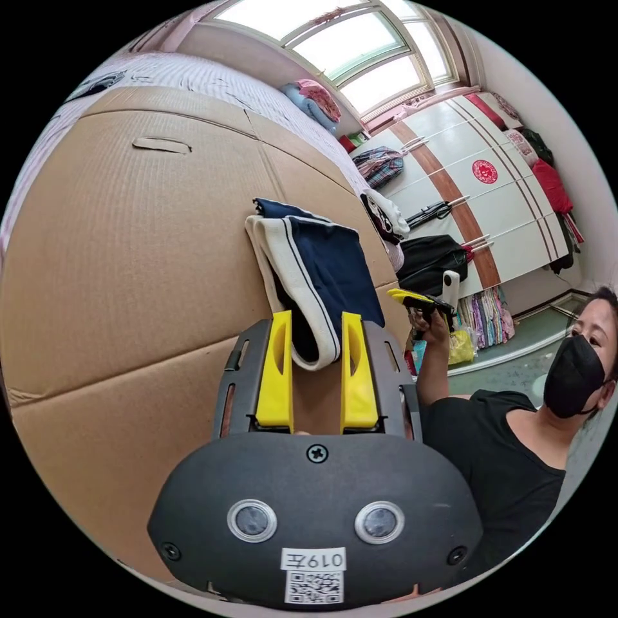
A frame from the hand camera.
Along the viewing direction, how far away is the spot at pixel (463, 300) (m)? Leave out the unit.
Answer: 1.792
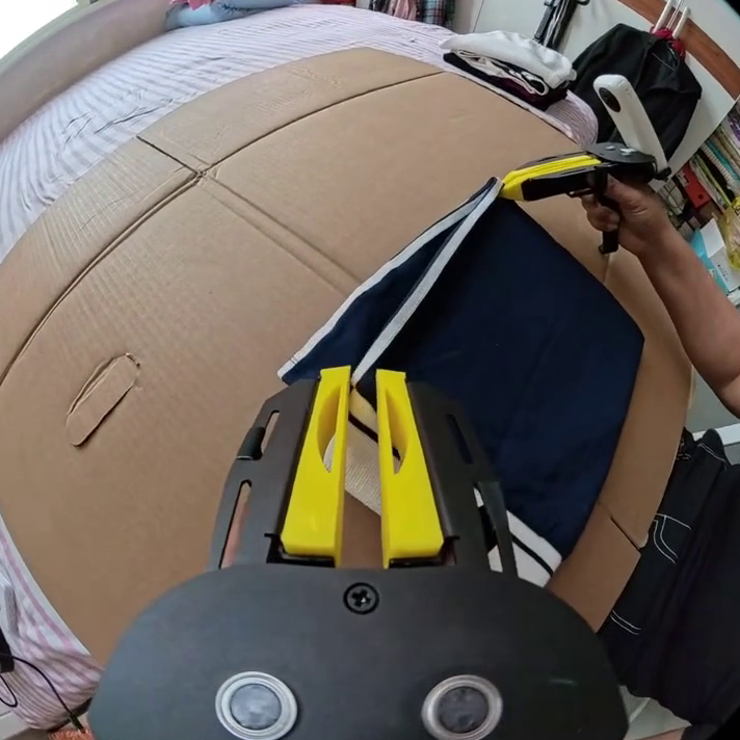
Along the viewing direction, how far away is the spot at pixel (256, 327) (m)? Leave out the unit.
Answer: 0.256
